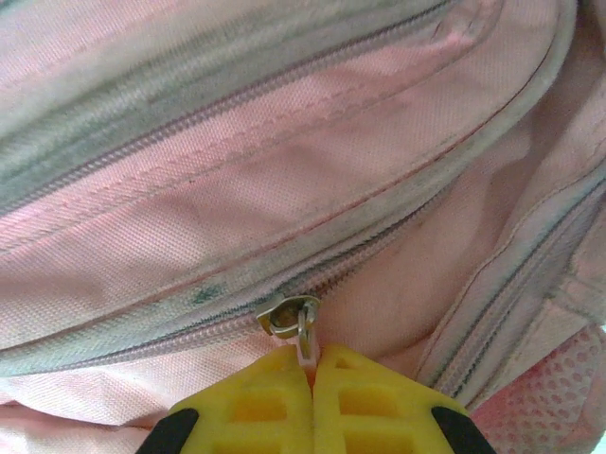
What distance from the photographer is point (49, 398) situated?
10.4 cm

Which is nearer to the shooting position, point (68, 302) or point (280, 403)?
point (280, 403)

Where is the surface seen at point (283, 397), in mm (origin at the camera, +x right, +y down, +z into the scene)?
(-4, 31, 69)

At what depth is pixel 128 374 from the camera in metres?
0.10

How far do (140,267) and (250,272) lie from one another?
0.091ft

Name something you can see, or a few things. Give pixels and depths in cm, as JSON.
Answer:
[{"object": "metal zip slider", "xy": [286, 317], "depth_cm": 9.7}]

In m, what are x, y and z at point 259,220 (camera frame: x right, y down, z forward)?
(-0.011, -0.003, 0.094)

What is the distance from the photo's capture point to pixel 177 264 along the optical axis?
92 millimetres

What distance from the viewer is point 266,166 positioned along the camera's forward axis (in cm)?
9.7

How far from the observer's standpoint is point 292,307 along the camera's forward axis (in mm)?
97

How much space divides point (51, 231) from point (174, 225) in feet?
0.11

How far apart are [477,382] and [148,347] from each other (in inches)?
3.44

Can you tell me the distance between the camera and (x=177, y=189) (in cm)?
9.6

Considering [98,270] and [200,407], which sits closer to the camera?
[200,407]

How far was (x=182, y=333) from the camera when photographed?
0.313 feet

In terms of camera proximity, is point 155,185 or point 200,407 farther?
point 155,185

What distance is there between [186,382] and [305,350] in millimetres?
37

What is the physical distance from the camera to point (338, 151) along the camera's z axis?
0.322ft
